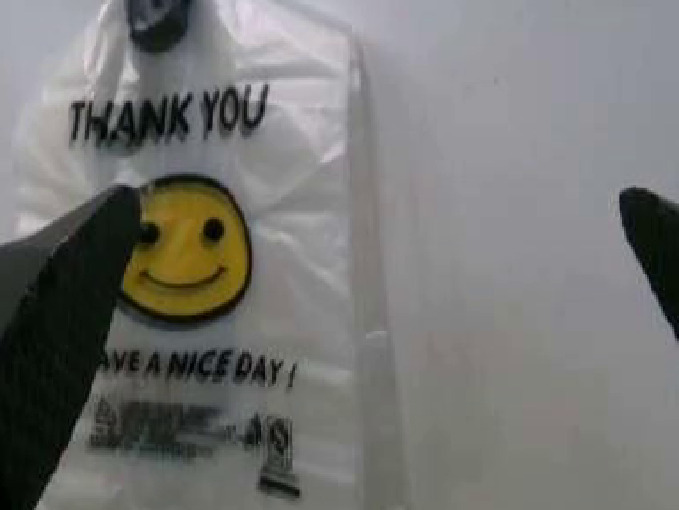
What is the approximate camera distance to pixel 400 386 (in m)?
0.446

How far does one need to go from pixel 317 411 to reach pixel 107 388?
0.186 meters

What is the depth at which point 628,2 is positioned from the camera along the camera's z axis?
1.200ft

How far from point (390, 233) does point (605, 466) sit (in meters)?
0.192

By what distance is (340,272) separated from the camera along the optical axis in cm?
39.9

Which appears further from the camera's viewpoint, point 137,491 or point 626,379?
point 137,491

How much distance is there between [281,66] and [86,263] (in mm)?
322

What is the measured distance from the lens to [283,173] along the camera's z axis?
408 millimetres

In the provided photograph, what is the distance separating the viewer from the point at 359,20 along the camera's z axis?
1.350ft

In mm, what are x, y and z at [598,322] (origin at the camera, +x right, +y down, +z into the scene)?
(176, 34, 402)

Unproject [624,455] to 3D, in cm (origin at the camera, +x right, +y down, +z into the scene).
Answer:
(19.6, 10.3, 41.1)

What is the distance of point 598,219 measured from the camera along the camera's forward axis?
0.391 metres

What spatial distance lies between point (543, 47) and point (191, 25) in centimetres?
25.6

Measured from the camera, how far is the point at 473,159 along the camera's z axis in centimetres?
40.6

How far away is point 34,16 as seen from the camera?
0.484 meters

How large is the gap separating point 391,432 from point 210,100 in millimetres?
234

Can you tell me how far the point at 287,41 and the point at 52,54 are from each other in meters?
0.228

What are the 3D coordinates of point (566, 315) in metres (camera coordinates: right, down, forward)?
(0.156, 0.030, 0.407)

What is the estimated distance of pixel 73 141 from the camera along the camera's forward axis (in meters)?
0.454
